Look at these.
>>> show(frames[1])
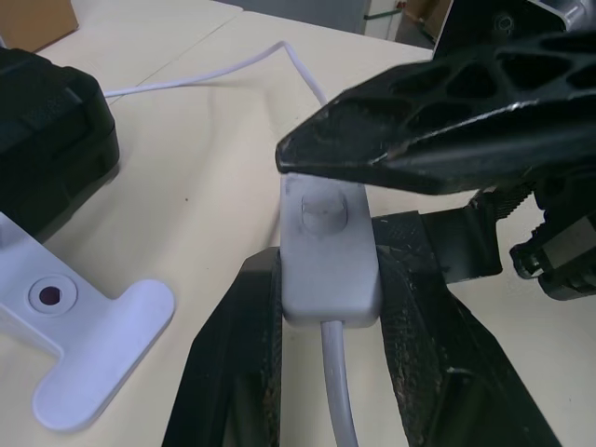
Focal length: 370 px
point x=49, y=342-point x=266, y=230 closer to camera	point x=49, y=342
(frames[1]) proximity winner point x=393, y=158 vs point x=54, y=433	point x=393, y=158
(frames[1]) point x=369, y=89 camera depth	0.074 m
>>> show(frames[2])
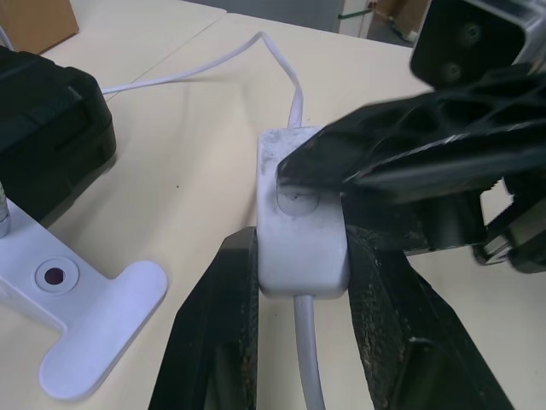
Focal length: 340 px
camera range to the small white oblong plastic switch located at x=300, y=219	0.091 m
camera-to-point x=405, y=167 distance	0.069 m
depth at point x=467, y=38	0.118 m
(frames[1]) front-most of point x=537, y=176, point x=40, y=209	point x=537, y=176
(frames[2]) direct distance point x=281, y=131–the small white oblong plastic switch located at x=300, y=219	0.036 m
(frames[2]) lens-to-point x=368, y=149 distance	0.073 m
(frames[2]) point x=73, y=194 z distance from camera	0.238 m
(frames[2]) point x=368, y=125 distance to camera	0.076 m
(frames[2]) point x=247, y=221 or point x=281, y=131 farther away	point x=247, y=221
